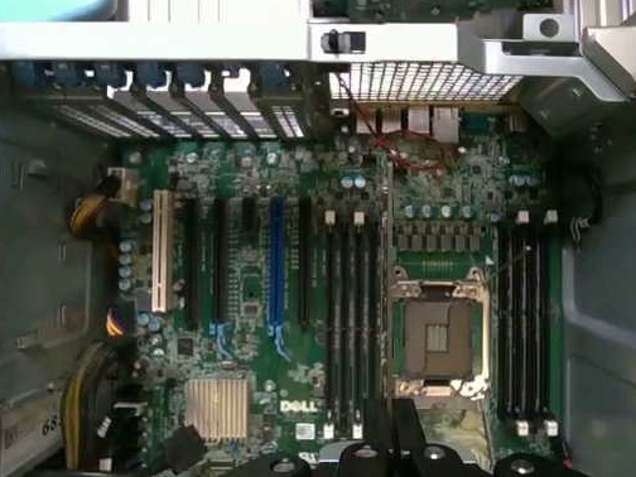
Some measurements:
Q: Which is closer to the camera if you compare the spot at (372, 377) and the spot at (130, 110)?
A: The spot at (130, 110).
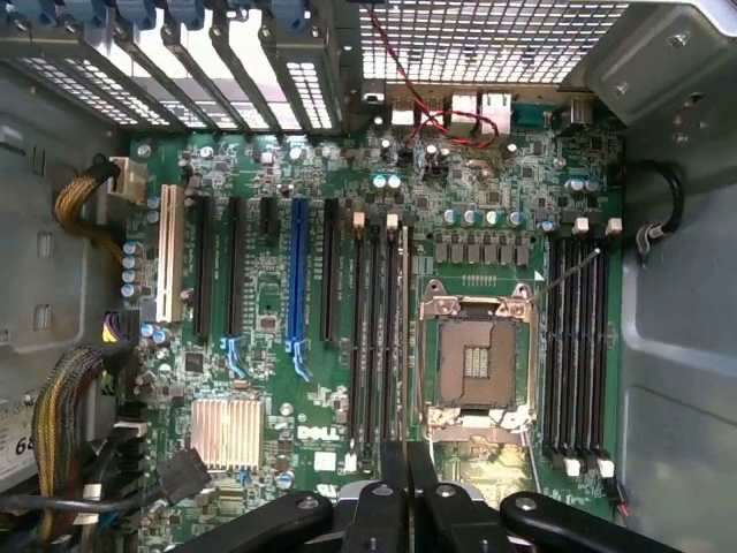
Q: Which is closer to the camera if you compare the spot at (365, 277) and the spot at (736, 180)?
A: The spot at (736, 180).
